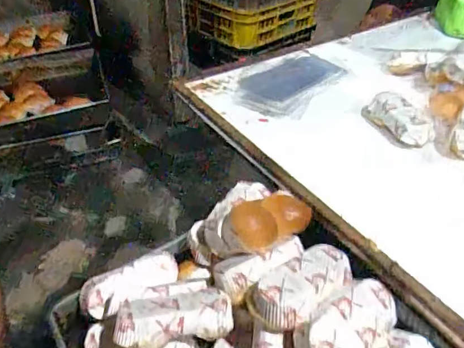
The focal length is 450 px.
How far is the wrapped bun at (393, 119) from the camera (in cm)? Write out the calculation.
Edge pixels: (373, 98), (431, 141)
True size ≈ 13.7 cm
Size in the image = sqrt((431 - 373)^2 + (141 - 98)^2) = 72 px
Distance = focal length * true size / size in the image = 450 * 13.7 / 72 = 85.6 cm
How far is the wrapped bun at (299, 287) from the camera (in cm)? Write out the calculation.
Edge pixels: (260, 321), (338, 249)
True size ≈ 13.3 cm
Size in the image = sqrt((338 - 260)^2 + (321 - 249)^2) = 106 px
Distance = focal length * true size / size in the image = 450 * 13.3 / 106 = 56.5 cm
